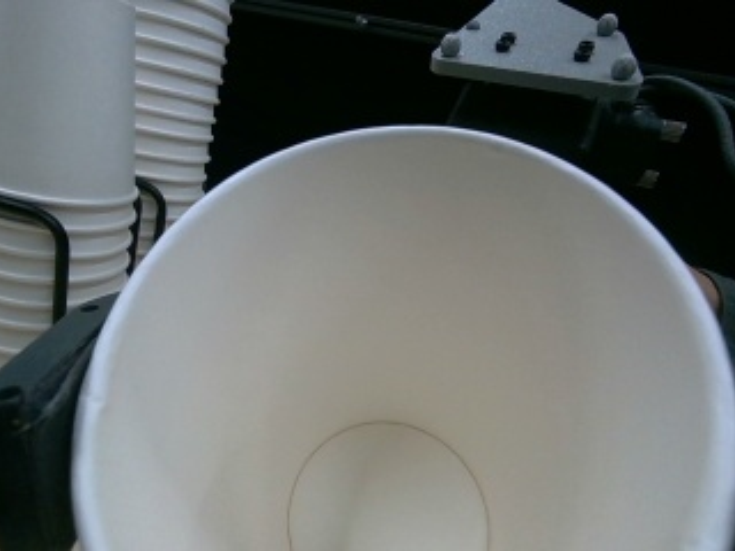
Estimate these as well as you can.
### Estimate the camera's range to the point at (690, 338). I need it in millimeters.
Its depth is about 66 mm.

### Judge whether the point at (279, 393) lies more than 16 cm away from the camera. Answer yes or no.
no

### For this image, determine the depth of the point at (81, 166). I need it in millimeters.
Close to 235 mm.

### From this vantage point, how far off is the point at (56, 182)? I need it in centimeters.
Maybe 22.9 cm.

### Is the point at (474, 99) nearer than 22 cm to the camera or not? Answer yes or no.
yes

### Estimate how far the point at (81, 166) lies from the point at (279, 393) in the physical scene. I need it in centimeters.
Best guess: 19.4 cm.

